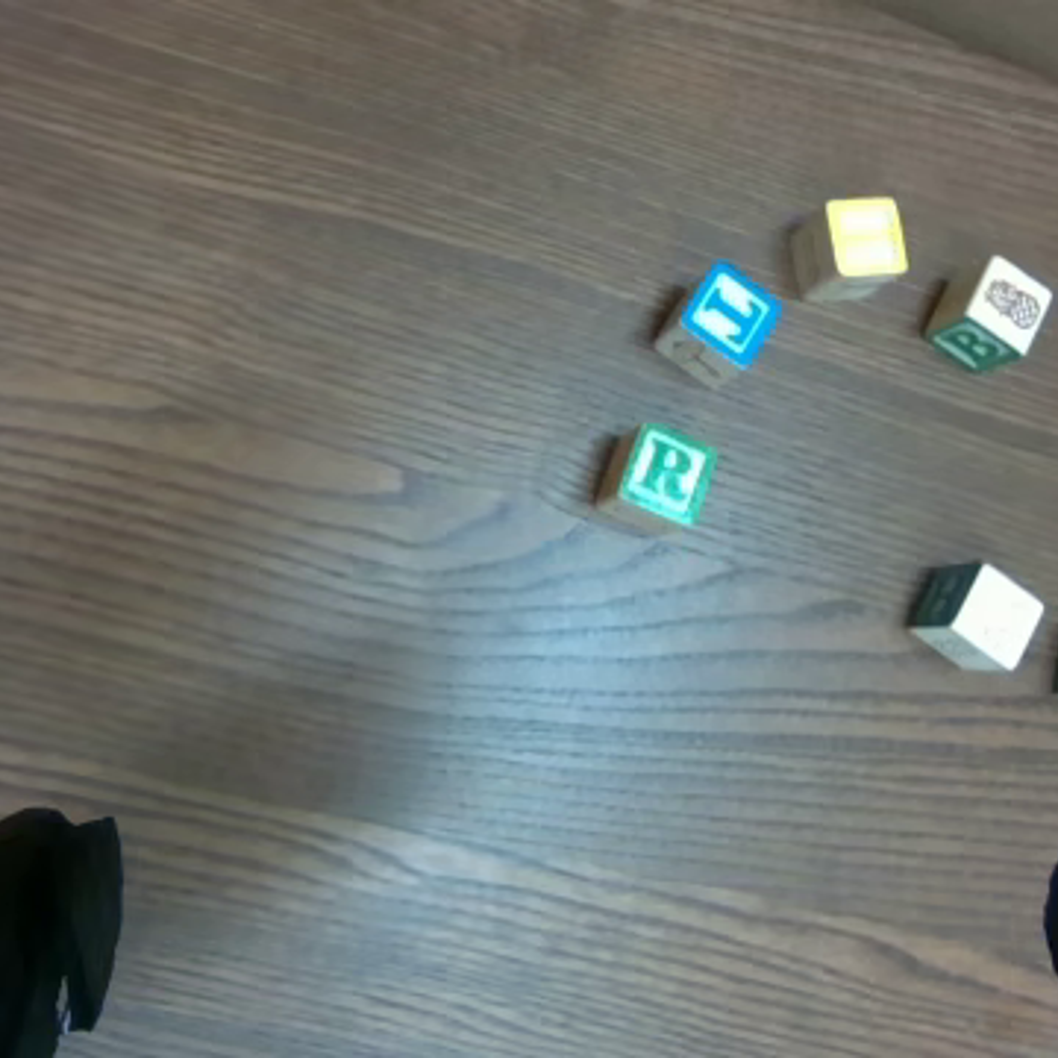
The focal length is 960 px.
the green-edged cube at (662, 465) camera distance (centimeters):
33.4
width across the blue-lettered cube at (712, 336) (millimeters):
33
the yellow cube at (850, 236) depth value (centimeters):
36.0
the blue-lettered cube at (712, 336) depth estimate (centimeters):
34.3
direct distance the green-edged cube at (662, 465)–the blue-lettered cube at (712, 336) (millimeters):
52
